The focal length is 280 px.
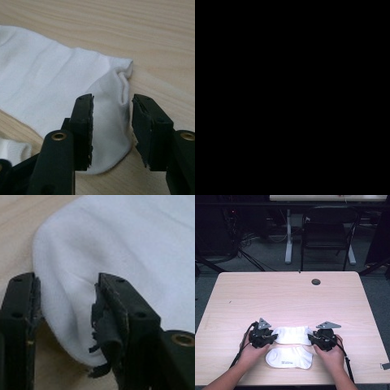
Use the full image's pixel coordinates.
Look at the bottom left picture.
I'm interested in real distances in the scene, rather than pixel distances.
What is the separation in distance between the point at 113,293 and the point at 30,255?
0.174ft

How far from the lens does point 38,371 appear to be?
0.342 ft

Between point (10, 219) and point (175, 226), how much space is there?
0.078 metres

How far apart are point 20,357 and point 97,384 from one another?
1.86 inches

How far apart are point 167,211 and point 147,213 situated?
1.2 cm

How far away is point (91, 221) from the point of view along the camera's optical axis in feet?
0.385

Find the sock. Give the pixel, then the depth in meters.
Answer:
[181,239], 0.136 meters

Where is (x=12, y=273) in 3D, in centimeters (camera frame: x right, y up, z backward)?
(-3.8, 0.8, -11.8)

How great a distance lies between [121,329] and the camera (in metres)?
0.079

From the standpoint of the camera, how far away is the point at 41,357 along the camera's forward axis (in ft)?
0.350

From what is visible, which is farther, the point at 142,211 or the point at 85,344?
the point at 142,211

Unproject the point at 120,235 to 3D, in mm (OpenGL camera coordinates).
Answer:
(9, 24, -120)

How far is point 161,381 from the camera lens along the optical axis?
72 millimetres

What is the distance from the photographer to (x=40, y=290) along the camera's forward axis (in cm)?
9.4

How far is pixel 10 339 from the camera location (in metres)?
0.068

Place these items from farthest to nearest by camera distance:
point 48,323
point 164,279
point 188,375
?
point 164,279, point 48,323, point 188,375

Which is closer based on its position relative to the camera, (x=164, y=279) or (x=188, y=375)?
(x=188, y=375)

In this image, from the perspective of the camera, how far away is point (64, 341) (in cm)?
9.0
